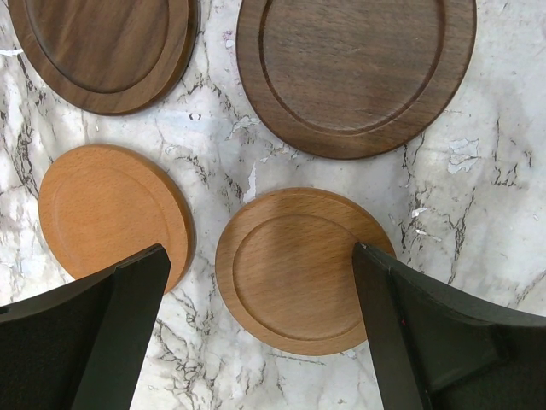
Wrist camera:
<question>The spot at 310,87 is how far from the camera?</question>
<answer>13.5 centimetres</answer>
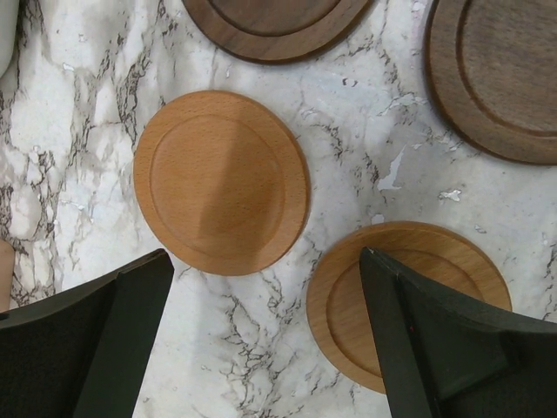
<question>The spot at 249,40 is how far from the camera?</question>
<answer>13.8 centimetres</answer>
